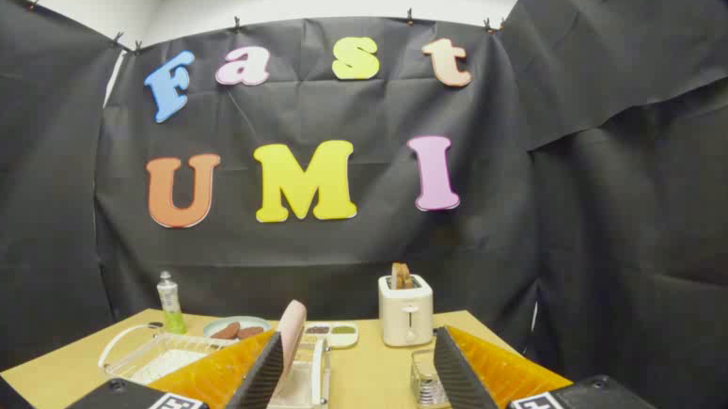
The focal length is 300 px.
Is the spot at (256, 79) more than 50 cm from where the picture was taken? yep
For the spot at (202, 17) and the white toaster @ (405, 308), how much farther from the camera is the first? 44.2 cm
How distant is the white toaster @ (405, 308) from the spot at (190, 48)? 147.9 cm
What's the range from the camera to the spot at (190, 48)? 104.1 cm
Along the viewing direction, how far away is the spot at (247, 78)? 104.7 cm
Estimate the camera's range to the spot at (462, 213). 106.4 cm
